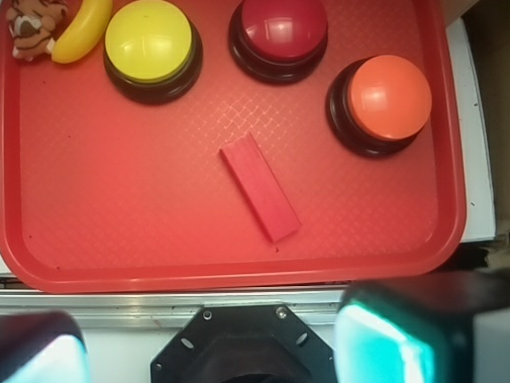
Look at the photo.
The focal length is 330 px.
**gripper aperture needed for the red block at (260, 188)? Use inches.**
1.2 inches

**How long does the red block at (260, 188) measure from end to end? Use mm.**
91 millimeters

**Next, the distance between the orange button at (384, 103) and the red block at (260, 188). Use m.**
0.119 meters

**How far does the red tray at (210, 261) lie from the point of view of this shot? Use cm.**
28.8 centimeters

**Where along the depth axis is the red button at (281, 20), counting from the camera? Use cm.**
26.1 centimeters

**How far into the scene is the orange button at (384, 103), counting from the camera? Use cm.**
25.8 centimeters

